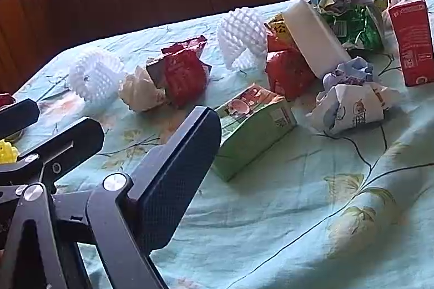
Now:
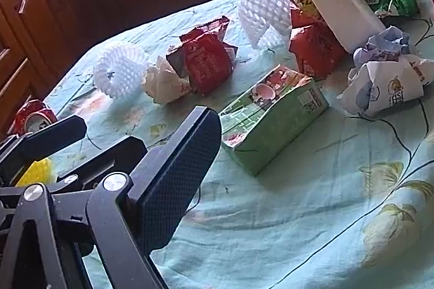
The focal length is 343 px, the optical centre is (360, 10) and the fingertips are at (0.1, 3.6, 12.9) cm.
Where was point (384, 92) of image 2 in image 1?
[349, 113]
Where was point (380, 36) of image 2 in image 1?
[348, 65]
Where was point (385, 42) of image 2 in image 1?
[352, 69]
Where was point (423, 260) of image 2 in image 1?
[381, 255]
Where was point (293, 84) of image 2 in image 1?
[266, 101]
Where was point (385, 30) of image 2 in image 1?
[352, 60]
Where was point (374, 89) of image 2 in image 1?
[340, 109]
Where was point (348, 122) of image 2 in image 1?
[314, 139]
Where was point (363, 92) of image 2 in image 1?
[330, 111]
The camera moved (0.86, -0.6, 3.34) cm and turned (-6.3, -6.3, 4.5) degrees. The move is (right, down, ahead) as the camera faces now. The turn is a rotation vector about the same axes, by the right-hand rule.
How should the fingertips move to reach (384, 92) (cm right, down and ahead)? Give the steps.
Match in image 1: (349, 113)
Lens distortion: too large to triangulate
Estimated depth: about 22.2 cm
Right of the camera: about 1.6 cm
Down from the camera: about 5.5 cm
From the fingertips = (right, down, depth) - fingertips = (1.6, 5.5, 22.2) - (0.1, 3.6, 12.9) = (1.5, 1.9, 9.3) cm
Between the fingers? no
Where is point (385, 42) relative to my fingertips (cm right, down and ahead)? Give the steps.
Match in image 1: (352, 69)
Lens distortion: small
Without the rotation = (352, 69) rotated by (6.3, 6.3, -4.5) degrees = (393, 30)
Shift in y = 30 - 42 = -12 px
Pixels from centre = 30 - 10 = 20 px
Depth = (focal length * move down - pixels from centre * move ahead) / shift = (343 * (-0.6) - 20 * 3.34) / (-12) = (-205.8 - 66.8) / (-12) = -272.6 / (-12) = 22.7 cm
Right of the camera = (x - centre x) * depth / focal length = (385 - 360) * 22.7 / 343 = 1.7 cm
Down from the camera = (y - centre y) * depth / focal length = (42 - 10) * 22.7 / 343 = 2.1 cm
From the fingertips = (right, down, depth) - fingertips = (1.7, 2.1, 22.7) - (0.1, 3.6, 12.9) = (1.6, -1.5, 9.8) cm
Between the fingers? no
